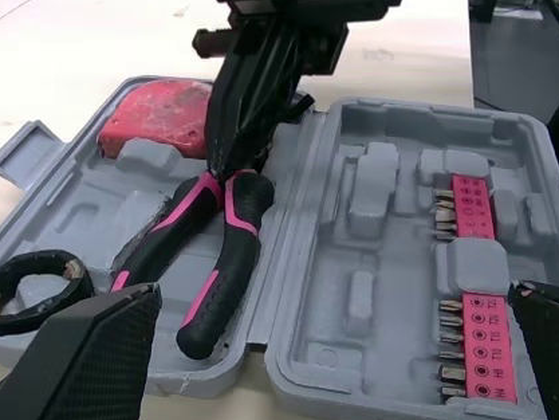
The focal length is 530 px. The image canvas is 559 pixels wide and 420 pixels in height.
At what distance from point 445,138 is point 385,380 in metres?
0.165

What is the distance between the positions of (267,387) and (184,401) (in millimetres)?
31

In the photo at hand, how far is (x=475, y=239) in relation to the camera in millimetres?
220

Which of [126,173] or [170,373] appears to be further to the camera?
[126,173]

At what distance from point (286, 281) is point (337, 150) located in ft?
0.322

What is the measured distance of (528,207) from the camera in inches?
9.48

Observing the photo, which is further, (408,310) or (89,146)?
(89,146)

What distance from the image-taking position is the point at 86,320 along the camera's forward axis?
74 millimetres

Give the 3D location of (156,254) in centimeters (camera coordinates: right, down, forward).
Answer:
(-5.1, 1.9, 22.1)

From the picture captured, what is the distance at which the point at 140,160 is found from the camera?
27.4 cm

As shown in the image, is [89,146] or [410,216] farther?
[89,146]

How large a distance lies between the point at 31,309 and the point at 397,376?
5.37 inches

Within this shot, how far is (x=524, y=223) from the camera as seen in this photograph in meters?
0.237

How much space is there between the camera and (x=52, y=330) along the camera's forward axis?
7.2 cm

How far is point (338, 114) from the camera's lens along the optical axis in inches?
11.81

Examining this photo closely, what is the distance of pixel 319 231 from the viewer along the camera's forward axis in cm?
23.6

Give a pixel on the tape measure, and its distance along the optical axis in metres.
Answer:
[161, 121], 0.294 metres

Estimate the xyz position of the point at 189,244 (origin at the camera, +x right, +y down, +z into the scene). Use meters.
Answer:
(-0.041, 0.016, 0.240)
